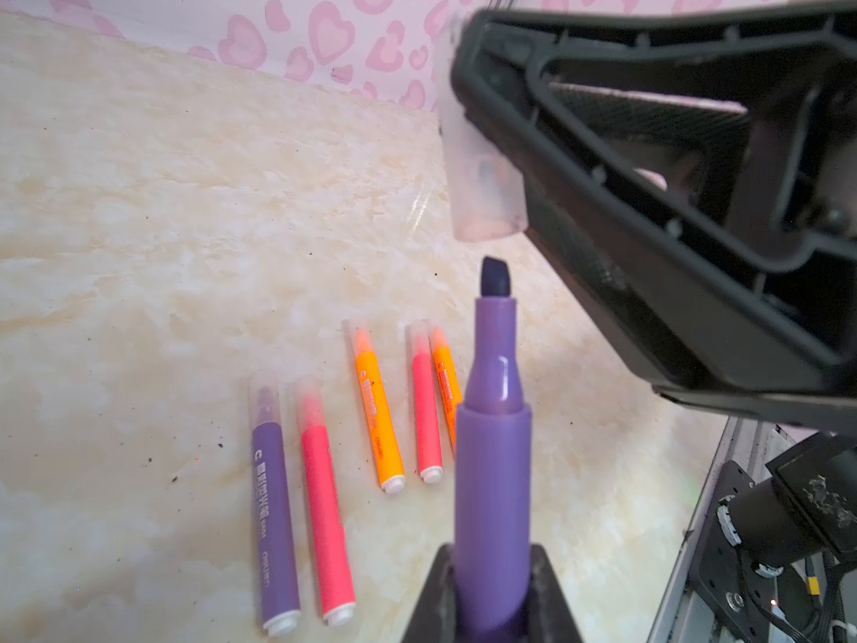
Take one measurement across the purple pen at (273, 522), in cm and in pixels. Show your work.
Real size ~ 13.7 cm
Edges: (262, 370), (282, 634)
Apparent size = sqrt((282 - 262)**2 + (634 - 370)**2) = 265 px
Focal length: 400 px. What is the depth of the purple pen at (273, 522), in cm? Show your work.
Depth = focal length * real size / apparent size = 400 * 13.7 / 265 = 20.7 cm
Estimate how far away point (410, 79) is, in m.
0.716
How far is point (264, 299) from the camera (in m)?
0.295
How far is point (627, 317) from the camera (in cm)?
9.0
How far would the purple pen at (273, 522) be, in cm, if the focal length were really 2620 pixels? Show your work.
Depth = focal length * real size / apparent size = 2620 * 13.7 / 265 = 135.4 cm
